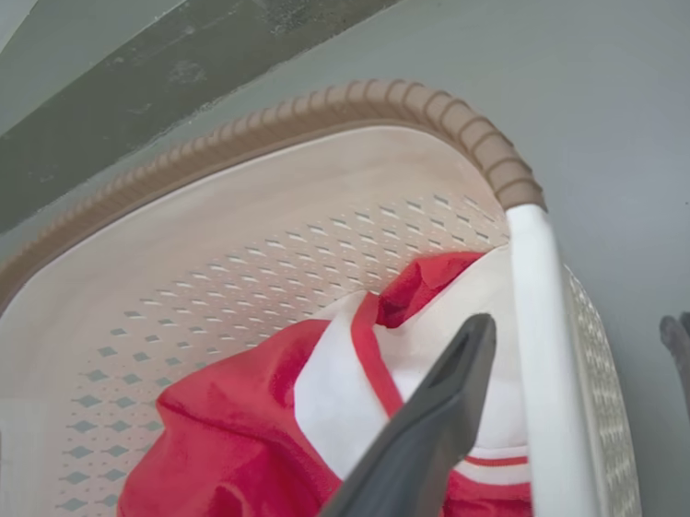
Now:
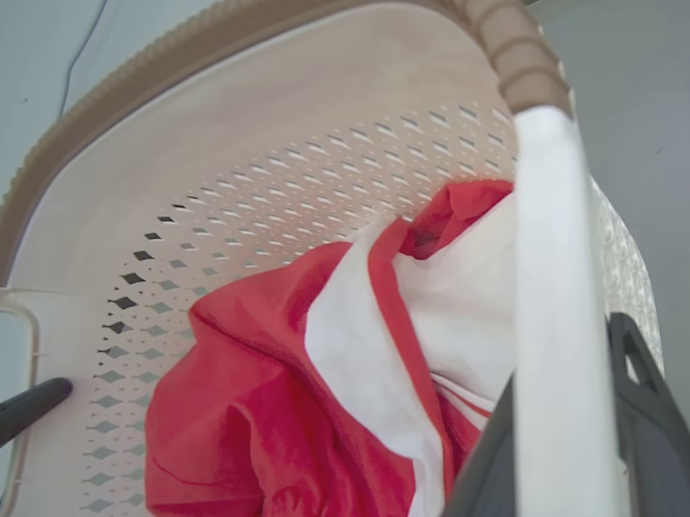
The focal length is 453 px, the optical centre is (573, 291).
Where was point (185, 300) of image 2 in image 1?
[148, 393]
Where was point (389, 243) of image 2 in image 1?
[367, 316]
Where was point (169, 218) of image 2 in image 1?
[136, 313]
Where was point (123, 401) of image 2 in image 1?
[89, 502]
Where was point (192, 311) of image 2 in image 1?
[159, 401]
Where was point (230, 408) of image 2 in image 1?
[219, 489]
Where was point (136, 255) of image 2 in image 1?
[100, 352]
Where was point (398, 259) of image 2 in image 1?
[375, 329]
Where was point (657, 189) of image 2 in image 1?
[597, 243]
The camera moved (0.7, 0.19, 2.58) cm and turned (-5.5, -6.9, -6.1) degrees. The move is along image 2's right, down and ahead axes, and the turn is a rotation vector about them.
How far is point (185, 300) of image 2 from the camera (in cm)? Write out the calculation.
Match in image 1: (148, 393)
Lens distortion: too large to triangulate
Estimated depth ≈ 23.3 cm
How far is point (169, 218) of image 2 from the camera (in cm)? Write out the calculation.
Match in image 1: (136, 313)
Lens distortion: too large to triangulate
Estimated depth ≈ 20.4 cm
